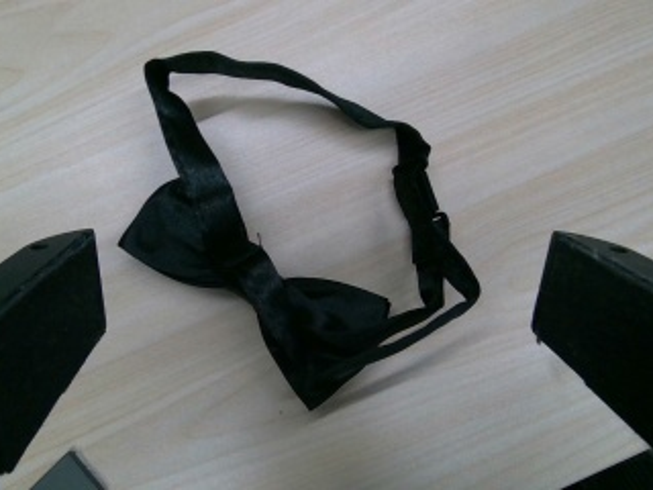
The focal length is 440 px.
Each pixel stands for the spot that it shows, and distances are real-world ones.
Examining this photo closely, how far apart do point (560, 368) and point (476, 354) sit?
3.2 cm

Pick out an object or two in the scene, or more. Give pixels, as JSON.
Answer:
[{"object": "black bow tie", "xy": [264, 297]}]

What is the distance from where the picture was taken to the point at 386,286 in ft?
0.57

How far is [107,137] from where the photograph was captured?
0.18 metres

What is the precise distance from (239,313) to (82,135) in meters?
0.10

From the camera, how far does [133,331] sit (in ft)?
0.54

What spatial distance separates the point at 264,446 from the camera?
16.2 centimetres

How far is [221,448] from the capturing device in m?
0.16

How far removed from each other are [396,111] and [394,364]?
0.10m

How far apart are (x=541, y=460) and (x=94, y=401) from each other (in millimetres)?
167

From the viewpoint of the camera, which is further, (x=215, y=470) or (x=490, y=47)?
(x=490, y=47)

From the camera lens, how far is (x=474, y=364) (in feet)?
0.56

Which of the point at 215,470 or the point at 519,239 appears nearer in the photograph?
the point at 215,470

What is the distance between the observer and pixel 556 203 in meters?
0.18

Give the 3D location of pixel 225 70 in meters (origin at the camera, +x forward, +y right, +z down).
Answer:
(0.176, -0.041, -0.071)

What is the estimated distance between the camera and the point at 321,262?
174 mm

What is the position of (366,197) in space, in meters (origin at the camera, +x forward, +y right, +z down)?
(0.179, 0.015, -0.019)
